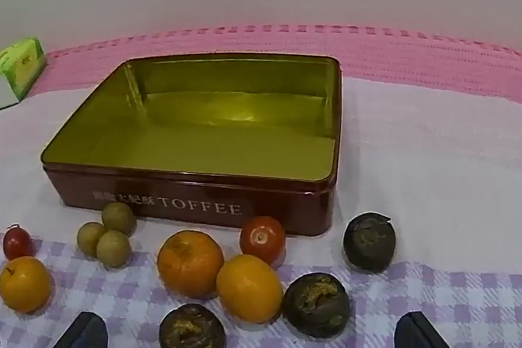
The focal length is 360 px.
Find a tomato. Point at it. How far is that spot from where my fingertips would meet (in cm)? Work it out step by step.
Where the fingertips would meet: at (253, 311), depth ≈ 12.9 cm
Tomato: at (261, 236), depth ≈ 22.0 cm
Ahead = object depth - fingertip depth = 22.0 - 12.9 = 9.1 cm
Right of the fingertips ≈ 0.5 cm
Down from the fingertips ≈ -2.2 cm
Straight-line distance = sqrt(ahead^2 + right^2 + down^2) = sqrt(9.1^2 + 0.5^2 + (-2.2)^2) = 9.4 cm
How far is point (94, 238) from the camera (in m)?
0.243
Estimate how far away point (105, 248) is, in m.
0.234
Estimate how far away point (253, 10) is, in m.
0.482
